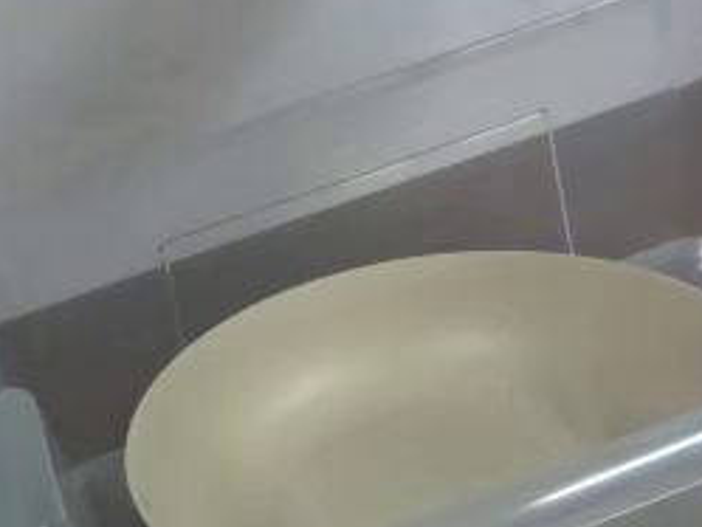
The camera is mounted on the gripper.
(1) From the camera, how far is point x=145, y=181?
Solution: 386mm
(2) Where along the depth axis is point x=170, y=88, counting from the camera?
Solution: 590mm
(3) what is distance of point x=263, y=139 to the camera
Solution: 403mm
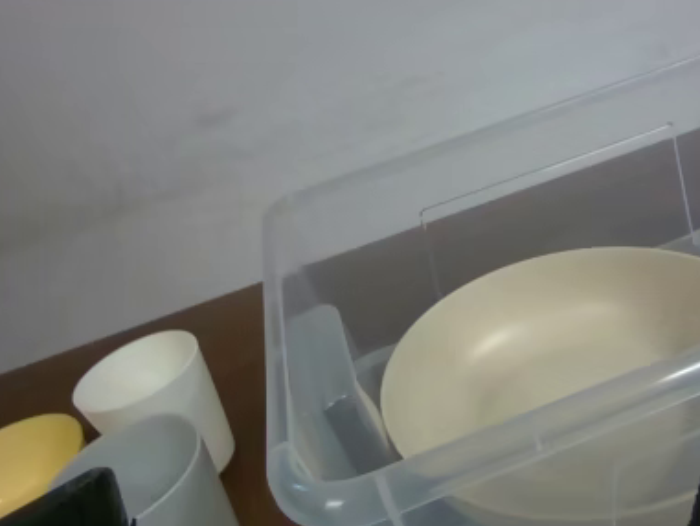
(4) From the camera, how far is point x=441, y=521?
Solution: 177mm
(5) Where along the depth axis is point x=403, y=514, counting from the camera?
Solution: 153mm
(6) what is distance of point x=30, y=387 to the camera
Solution: 597mm
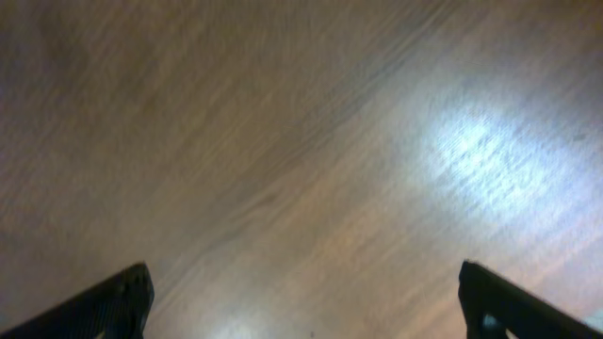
(7) From the camera, how far is point x=203, y=117?
Solution: 253mm
(8) Where along the depth axis is point x=389, y=278, counting from the camera?
Solution: 320mm
(9) what is distance of point x=399, y=223 to the camera
Solution: 298mm
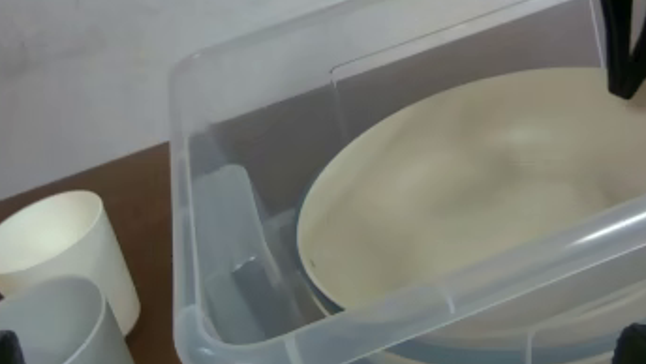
(10) From the camera, how far is point x=568, y=117?
Solution: 354mm
(11) Where along the depth axis is point x=66, y=306, counting from the camera?
Solution: 309mm
(12) what is distance of point x=0, y=207 to the camera
Solution: 601mm
